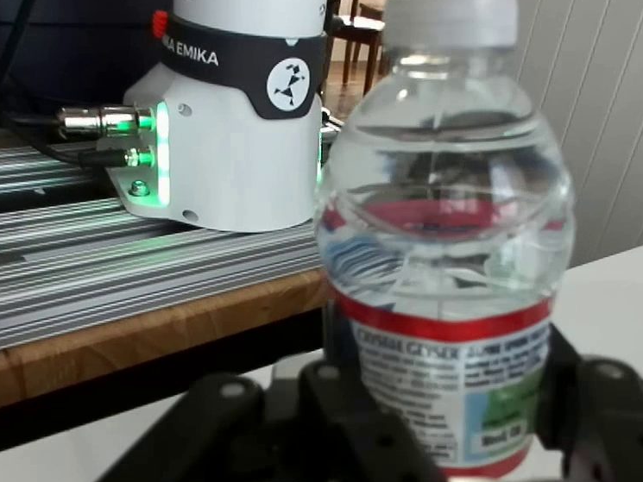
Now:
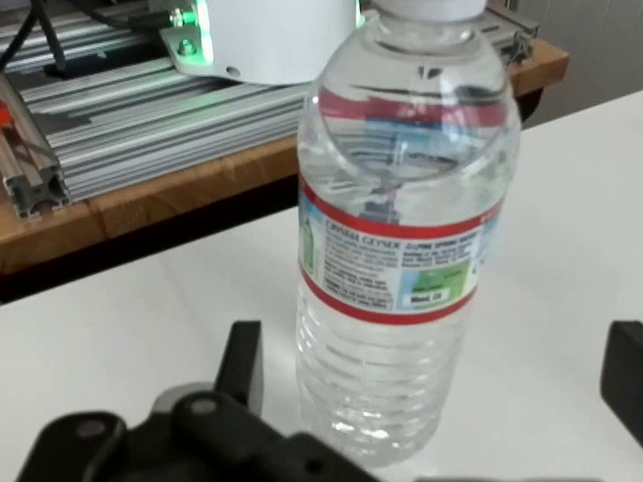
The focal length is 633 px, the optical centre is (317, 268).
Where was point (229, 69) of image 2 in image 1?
[185, 213]
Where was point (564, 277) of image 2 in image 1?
hidden
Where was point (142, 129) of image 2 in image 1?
[84, 271]
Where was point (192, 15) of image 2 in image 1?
[150, 156]
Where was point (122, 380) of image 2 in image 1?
out of view
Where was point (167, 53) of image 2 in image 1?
[115, 194]
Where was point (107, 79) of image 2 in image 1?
[44, 215]
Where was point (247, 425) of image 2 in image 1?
on the gripper
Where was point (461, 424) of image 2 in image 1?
out of view
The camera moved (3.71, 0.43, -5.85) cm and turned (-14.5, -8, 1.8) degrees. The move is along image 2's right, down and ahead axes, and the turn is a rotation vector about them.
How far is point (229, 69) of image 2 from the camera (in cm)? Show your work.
Match in image 1: (185, 213)
Lens distortion: small
With the camera's turn undone = (185, 213) rotated by (14.5, 8, -1.8) degrees = (267, 50)
Disparity in x = 267 - 229 = 38 px
Pixels from centre = 267 - 317 = -50 px
Depth = (focal length · move right - pixels from centre · move ahead) / disparity = (633 · 3.71 - (-50) · (-5.85)) / 38 = (2348.43 - 292.5) / 38 = 2055.93 / 38 = 54.1 cm
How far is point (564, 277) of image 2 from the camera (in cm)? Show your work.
Match in image 1: hidden, so can't triangulate
Depth ≈ 34.7 cm
